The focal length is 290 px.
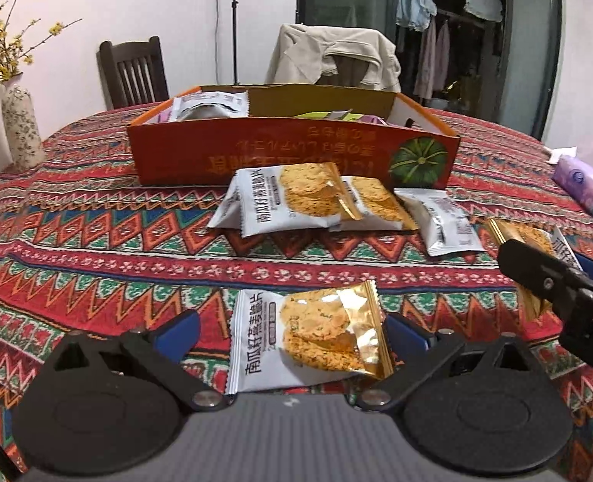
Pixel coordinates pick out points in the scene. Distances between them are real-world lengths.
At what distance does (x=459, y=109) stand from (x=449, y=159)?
156.19 inches

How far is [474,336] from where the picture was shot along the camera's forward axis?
148 millimetres

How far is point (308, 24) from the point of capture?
1571 mm

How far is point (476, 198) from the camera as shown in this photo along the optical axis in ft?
0.937

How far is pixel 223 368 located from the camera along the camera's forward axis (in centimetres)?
13.4

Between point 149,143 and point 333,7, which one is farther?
point 333,7

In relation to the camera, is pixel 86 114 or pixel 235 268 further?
pixel 86 114

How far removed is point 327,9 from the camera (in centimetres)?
153.5

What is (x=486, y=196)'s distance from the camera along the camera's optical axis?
0.954ft

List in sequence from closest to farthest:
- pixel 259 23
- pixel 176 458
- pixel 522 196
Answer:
pixel 176 458 → pixel 522 196 → pixel 259 23

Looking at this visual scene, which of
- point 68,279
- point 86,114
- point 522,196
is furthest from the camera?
point 86,114

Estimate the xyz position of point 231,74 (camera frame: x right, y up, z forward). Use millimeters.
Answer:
(-417, 1075, 1603)

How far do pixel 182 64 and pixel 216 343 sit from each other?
1513 millimetres

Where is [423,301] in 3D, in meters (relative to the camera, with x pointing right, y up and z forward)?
(0.082, -0.039, 0.171)

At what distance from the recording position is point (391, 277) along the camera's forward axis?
189 millimetres

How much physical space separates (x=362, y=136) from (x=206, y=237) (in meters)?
0.157

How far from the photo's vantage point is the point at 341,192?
0.209 metres

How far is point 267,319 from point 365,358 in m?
0.053

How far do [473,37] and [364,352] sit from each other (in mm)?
4159

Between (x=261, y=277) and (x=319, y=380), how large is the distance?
8.1cm

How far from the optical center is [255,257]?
0.655ft

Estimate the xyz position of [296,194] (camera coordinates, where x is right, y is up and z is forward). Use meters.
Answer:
(0.000, 0.033, 0.200)

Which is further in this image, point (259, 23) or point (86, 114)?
point (259, 23)
